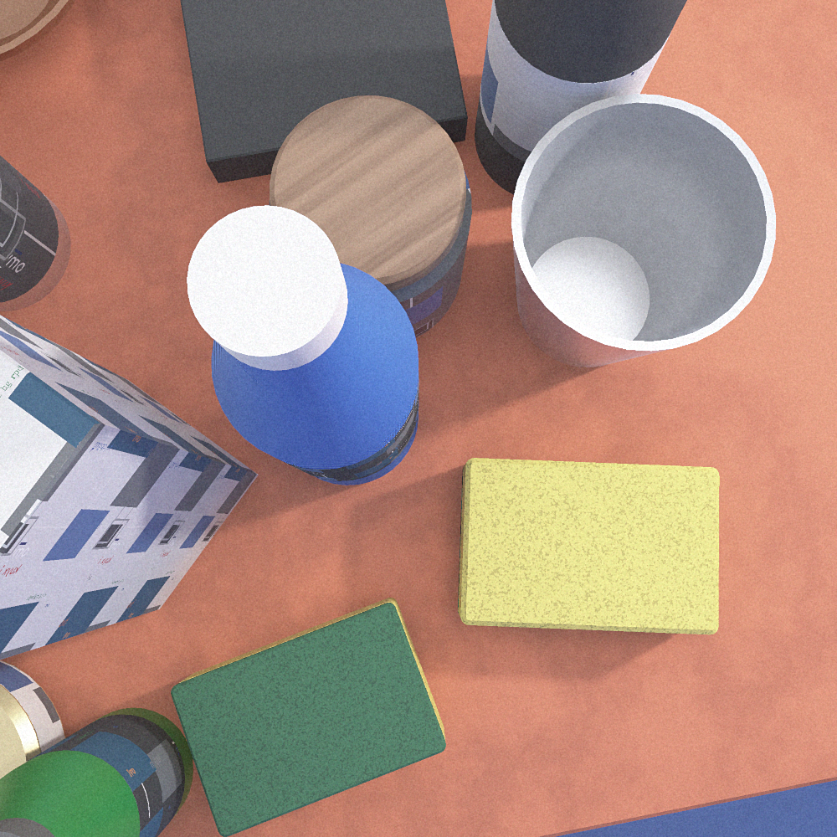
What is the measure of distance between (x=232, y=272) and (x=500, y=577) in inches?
8.69

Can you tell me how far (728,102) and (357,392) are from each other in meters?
0.274

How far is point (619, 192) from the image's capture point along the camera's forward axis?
0.381 metres

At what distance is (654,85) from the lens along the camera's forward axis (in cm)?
43.5

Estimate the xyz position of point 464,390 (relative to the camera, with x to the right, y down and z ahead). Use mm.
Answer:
(20, -12, 420)

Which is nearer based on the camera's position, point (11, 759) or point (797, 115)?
point (11, 759)

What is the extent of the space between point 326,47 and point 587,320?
0.159m

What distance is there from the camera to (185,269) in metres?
0.426

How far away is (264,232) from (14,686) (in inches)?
10.72

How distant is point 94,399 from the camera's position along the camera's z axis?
0.248m

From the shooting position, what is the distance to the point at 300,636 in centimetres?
37.8

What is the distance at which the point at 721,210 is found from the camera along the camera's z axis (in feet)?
1.130

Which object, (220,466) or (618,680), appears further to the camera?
(618,680)

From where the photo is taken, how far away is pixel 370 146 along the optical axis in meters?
0.327

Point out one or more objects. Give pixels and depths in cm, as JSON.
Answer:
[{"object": "cup", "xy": [637, 230], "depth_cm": 40.3}, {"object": "sponge", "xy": [589, 546], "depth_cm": 38.0}]

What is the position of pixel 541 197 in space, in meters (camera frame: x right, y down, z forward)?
(0.045, -0.081, 0.357)

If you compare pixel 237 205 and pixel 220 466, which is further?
pixel 237 205

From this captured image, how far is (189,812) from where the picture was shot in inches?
15.78
